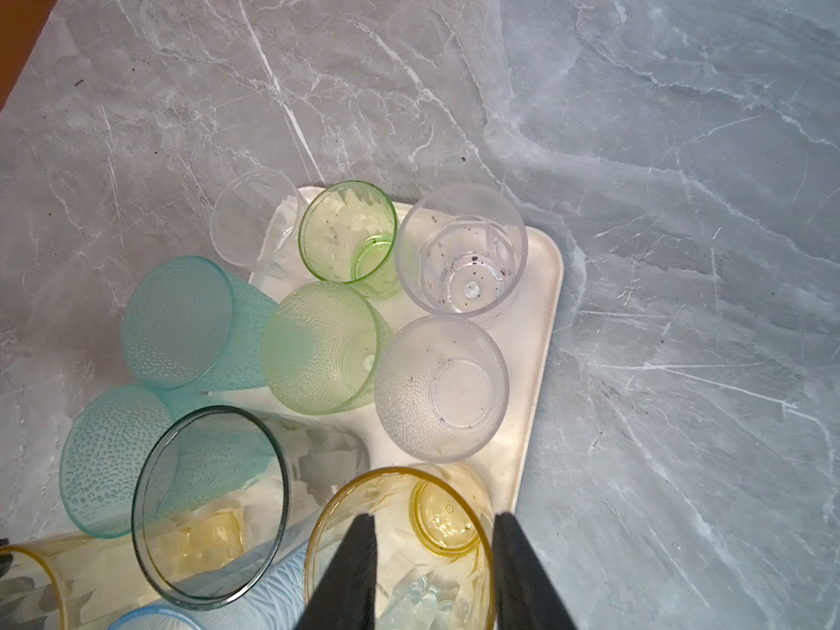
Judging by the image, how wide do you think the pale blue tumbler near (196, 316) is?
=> about 8.8 centimeters
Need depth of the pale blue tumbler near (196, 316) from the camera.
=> about 23.8 centimeters
